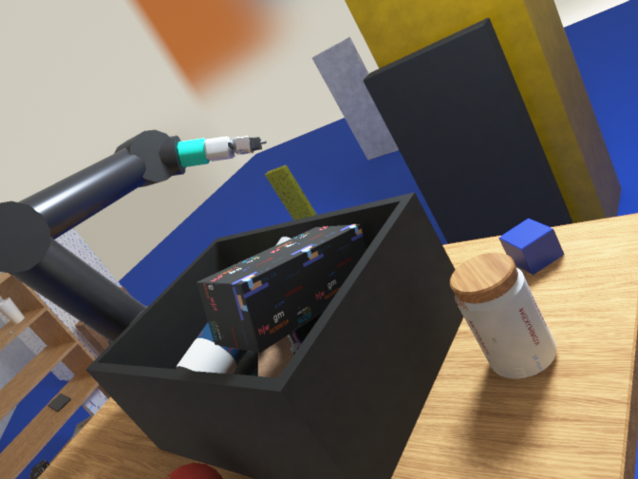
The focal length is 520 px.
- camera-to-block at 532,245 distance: 64.7 centimeters.
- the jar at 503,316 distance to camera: 49.7 centimeters.
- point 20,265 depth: 68.7 centimeters.
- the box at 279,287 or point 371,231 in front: The box at 279,287.
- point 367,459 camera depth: 49.5 centimeters.
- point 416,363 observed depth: 57.3 centimeters.
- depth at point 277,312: 52.6 centimeters.
